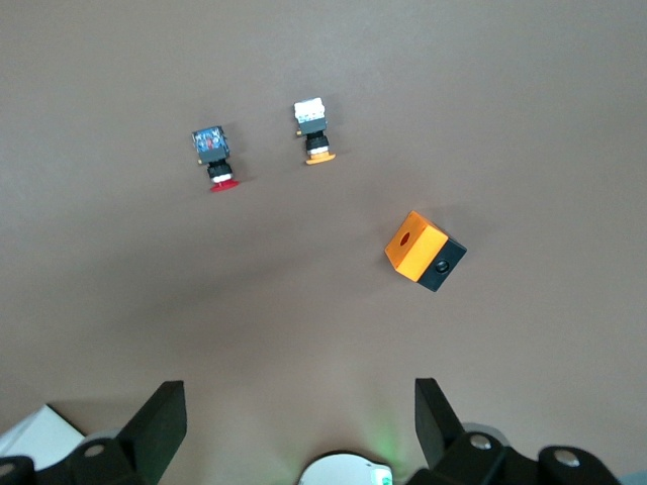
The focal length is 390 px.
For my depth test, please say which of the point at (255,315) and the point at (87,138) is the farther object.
The farther one is the point at (255,315).

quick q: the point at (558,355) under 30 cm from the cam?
No.

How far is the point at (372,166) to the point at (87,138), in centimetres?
It's about 36.9 cm.

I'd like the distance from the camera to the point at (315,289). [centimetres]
The camera is 58.4 cm from the point at (315,289).

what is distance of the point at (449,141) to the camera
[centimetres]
52.2 cm, roughly.

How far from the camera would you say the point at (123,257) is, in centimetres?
It's about 54.9 cm away.

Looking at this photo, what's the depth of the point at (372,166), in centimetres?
I'd estimate 52.7 cm.

